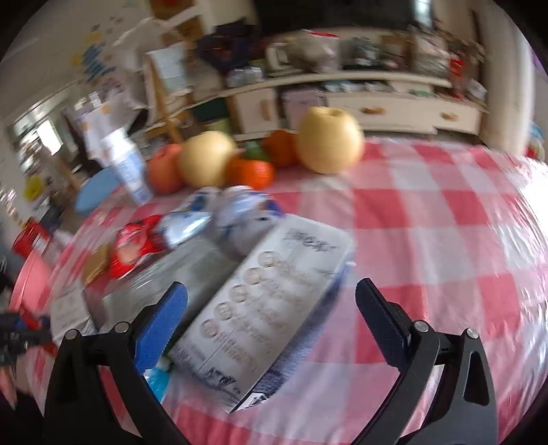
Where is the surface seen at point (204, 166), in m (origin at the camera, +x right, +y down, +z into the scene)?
(-0.081, -0.070, 0.241)

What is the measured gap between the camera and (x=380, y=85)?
90.8cm

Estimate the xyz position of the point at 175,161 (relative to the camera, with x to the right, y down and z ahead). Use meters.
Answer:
(-0.139, -0.091, 0.274)

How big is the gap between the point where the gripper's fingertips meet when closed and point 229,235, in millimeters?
66

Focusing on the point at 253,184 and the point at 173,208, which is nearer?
the point at 253,184

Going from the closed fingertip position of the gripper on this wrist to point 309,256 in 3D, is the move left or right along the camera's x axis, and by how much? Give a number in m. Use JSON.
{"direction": "right", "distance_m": 0.022}

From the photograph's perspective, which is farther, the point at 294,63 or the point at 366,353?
the point at 294,63

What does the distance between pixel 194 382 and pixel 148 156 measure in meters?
1.652

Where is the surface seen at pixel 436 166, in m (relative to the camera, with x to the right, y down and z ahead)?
(0.218, -0.075, 0.206)

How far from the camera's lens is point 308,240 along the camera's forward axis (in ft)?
0.432

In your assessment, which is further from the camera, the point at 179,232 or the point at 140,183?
the point at 140,183

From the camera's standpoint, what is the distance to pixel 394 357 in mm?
60

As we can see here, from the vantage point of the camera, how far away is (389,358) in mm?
63

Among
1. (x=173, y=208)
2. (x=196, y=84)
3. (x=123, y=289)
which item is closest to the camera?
(x=123, y=289)

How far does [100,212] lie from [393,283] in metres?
0.534

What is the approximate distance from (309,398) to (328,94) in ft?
4.118

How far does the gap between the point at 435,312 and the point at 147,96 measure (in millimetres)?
1507

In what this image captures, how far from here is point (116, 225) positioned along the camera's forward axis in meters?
0.295

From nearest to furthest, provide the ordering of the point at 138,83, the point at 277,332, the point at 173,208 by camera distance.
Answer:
the point at 277,332 < the point at 173,208 < the point at 138,83

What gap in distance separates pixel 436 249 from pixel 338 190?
0.120m

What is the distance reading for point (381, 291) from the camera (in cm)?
13.2

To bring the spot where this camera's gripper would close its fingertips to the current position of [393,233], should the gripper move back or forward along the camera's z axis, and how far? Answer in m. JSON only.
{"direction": "forward", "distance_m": 0.032}

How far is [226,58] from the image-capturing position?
963mm

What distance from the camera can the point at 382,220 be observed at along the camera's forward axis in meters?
0.174

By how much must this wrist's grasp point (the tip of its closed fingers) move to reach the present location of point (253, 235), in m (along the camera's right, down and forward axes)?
(-0.014, -0.027, 0.030)

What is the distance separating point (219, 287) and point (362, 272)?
10.7 cm

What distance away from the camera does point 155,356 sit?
0.066 m
